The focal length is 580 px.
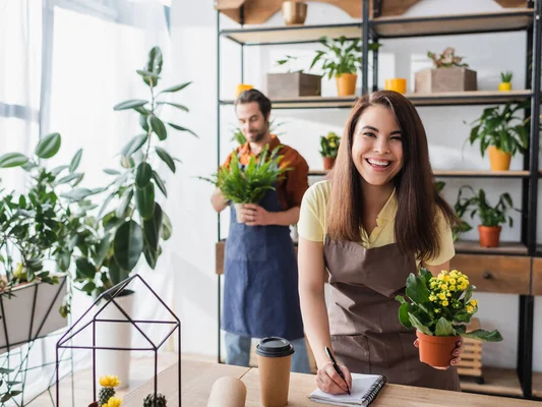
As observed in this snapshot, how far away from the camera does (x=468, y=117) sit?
353 centimetres

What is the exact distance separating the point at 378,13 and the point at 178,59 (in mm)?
1410

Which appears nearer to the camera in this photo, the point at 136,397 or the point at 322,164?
the point at 136,397

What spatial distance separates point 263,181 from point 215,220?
4.69ft

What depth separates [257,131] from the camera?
286cm

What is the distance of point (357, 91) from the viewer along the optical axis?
3.64 m

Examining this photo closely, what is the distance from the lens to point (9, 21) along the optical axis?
272 centimetres

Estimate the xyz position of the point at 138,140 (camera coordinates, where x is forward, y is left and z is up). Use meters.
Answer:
(2.85, 0.64, 0.30)

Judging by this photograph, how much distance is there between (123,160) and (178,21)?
4.23 feet

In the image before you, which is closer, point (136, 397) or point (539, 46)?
point (136, 397)

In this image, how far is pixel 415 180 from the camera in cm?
160

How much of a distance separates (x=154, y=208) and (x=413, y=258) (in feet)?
5.25

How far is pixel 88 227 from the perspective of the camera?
340 cm

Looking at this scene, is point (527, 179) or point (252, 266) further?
point (527, 179)

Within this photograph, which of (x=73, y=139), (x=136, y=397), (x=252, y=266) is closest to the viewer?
(x=136, y=397)

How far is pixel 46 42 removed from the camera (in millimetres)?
3106

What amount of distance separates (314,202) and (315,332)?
373mm

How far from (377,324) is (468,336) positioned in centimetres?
51

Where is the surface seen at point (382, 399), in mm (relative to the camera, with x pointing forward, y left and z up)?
(1308, -252, -440)

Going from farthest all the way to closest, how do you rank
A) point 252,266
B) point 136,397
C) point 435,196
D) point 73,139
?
point 73,139 → point 252,266 → point 435,196 → point 136,397

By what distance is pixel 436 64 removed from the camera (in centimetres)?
333

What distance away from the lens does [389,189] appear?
5.69ft

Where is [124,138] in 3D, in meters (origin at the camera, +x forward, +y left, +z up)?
(3.75, 0.94, 0.41)
